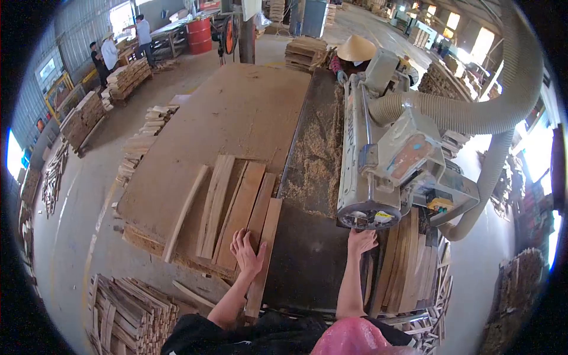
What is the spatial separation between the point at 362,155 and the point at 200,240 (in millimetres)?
692

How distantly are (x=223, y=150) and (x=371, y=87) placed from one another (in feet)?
2.834

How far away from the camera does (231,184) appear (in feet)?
2.467

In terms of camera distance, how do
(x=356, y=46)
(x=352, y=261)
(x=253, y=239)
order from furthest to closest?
(x=356, y=46) > (x=253, y=239) > (x=352, y=261)

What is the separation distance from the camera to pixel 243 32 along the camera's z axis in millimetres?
1318

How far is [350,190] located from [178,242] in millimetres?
695

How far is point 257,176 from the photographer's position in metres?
0.784

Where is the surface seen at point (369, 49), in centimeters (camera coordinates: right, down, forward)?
(69.2, -102.9, 118.2)

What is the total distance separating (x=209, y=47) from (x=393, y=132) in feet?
13.188

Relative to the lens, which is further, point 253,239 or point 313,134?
point 313,134

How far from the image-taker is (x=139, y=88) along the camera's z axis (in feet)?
6.523

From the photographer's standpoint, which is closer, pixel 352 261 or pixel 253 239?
pixel 352 261

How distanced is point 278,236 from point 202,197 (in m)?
0.360

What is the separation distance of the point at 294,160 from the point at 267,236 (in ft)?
1.224

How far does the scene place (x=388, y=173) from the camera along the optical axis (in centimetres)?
54.8

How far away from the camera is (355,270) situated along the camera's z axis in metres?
0.517

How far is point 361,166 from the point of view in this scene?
0.596 metres

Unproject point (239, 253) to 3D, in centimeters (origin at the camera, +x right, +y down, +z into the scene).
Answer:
(-16.7, 28.8, 56.8)

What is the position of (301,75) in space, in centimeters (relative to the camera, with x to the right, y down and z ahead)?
(11.0, -77.0, 133.0)

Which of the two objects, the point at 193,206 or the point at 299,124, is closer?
the point at 193,206

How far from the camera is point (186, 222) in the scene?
644 millimetres

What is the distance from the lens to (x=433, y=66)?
1.366 metres

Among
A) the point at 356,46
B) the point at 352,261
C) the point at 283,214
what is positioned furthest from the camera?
the point at 356,46
